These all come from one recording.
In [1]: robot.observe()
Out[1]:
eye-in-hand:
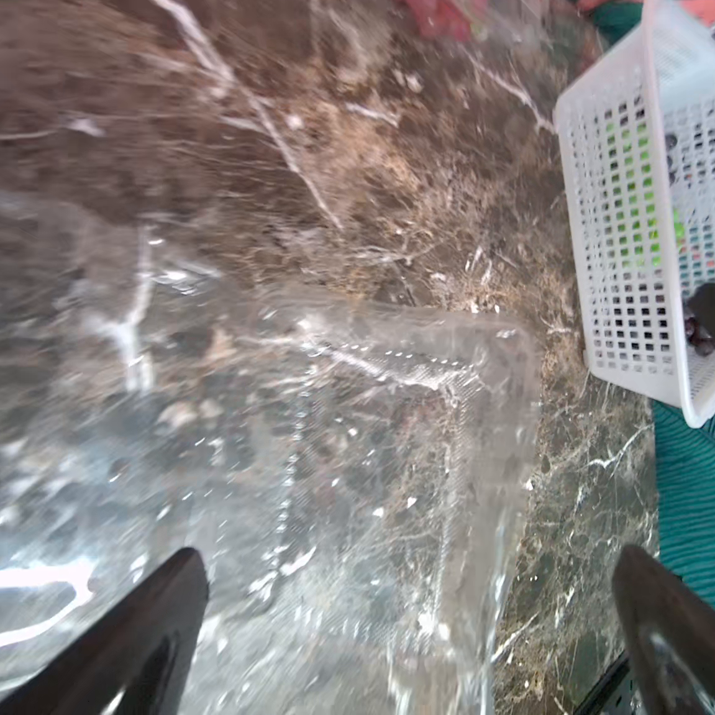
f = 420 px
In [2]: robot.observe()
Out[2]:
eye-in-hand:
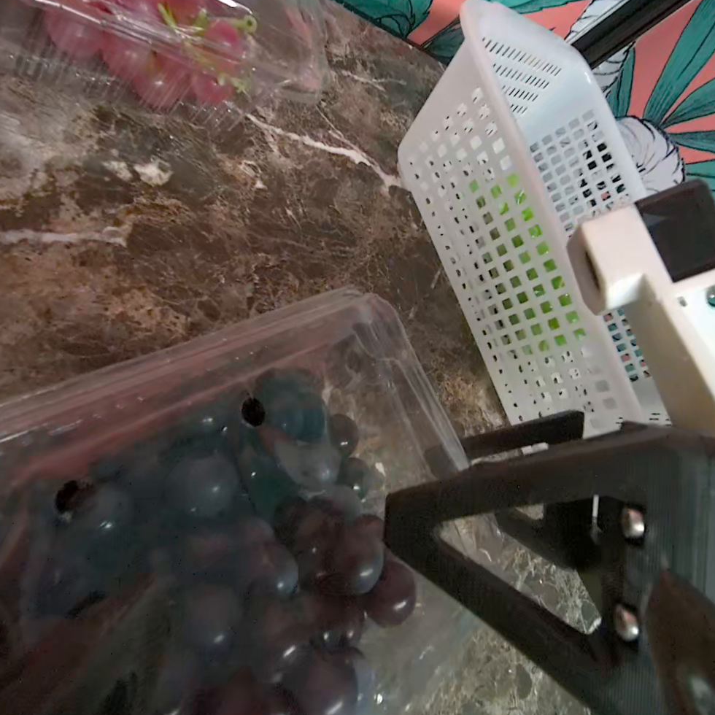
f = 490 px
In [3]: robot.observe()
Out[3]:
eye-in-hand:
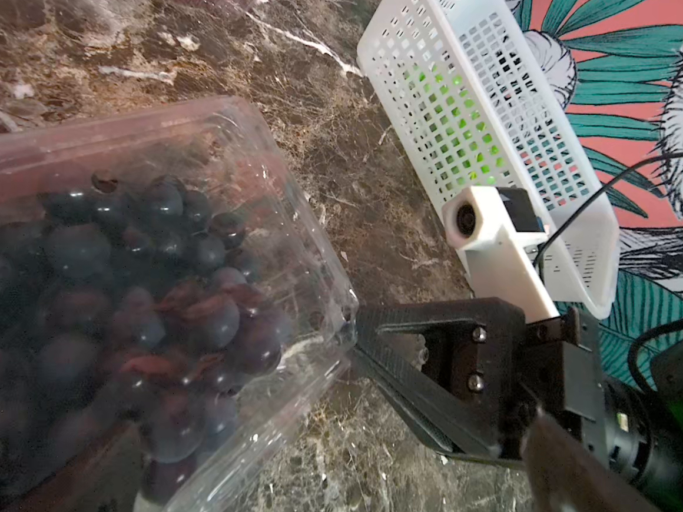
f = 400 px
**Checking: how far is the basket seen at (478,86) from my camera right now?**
approx. 0.309 meters

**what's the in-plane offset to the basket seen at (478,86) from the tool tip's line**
right by 0.117 meters, up by 0.033 meters

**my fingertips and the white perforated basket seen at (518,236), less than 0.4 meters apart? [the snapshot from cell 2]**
yes

